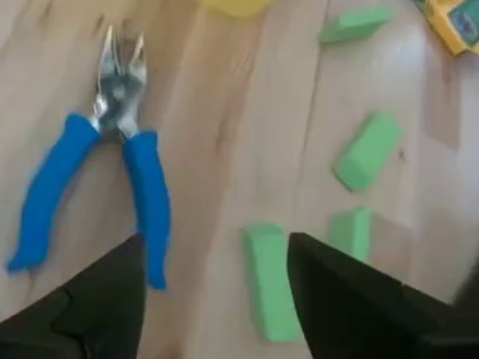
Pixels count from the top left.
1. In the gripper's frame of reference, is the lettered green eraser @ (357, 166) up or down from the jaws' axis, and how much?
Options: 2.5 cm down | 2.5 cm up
2.5 cm down
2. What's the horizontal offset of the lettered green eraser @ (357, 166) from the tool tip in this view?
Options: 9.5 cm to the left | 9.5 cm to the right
9.5 cm to the right
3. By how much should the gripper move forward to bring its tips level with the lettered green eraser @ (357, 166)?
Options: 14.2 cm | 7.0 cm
14.2 cm
